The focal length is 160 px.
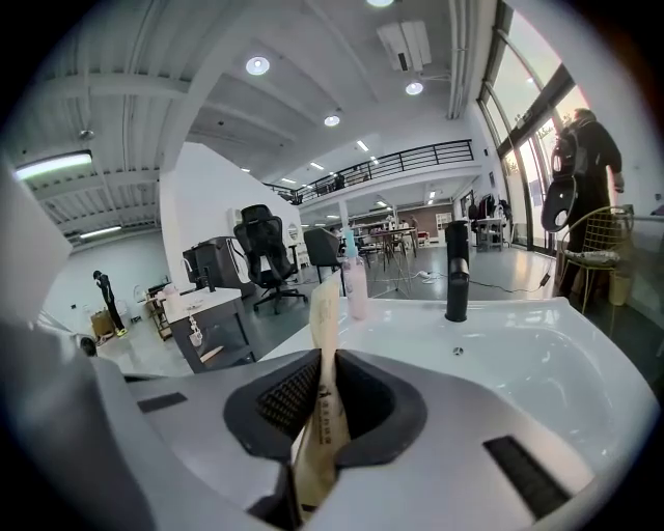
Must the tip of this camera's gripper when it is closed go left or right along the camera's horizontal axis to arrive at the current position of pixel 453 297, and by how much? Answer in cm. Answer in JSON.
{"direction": "right", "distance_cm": 23.2}

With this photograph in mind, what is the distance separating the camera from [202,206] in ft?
8.071

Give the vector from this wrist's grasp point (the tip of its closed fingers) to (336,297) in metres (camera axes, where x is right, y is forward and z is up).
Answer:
(0.011, 0.031, 0.031)

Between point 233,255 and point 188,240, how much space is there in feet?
3.444

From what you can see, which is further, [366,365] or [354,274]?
[354,274]

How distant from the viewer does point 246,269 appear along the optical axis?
2433mm

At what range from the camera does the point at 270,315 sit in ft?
5.182

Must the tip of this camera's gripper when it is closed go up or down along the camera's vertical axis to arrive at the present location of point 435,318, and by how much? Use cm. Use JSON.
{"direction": "down", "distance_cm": 4.1}

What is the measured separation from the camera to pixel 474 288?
1.265 meters

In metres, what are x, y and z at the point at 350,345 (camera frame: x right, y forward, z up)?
(0.034, 0.271, -0.136)

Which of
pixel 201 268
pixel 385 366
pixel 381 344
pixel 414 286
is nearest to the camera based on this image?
pixel 385 366

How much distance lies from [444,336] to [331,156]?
26.265ft

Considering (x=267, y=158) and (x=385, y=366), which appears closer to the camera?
(x=385, y=366)

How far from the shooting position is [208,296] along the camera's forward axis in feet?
2.645

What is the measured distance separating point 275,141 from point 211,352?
7.632 metres

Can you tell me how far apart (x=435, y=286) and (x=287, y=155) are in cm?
780.3

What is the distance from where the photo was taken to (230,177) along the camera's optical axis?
3098 millimetres

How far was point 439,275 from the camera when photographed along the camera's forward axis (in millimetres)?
1858

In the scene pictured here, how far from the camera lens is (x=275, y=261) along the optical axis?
155.1cm

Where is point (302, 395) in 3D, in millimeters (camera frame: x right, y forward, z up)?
(-18, 79, -75)

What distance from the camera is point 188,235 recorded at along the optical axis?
2.150m

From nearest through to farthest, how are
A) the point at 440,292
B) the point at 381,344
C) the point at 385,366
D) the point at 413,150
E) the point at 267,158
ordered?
the point at 385,366 < the point at 381,344 < the point at 440,292 < the point at 413,150 < the point at 267,158

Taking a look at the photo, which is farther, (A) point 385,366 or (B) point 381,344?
(B) point 381,344

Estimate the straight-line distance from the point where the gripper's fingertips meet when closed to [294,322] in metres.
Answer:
1.375

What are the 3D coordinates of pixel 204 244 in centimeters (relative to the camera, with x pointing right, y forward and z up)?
(-177.9, 183.2, 38.9)

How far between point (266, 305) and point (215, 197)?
108.65 inches

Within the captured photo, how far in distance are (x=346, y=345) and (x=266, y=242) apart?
56.89 inches
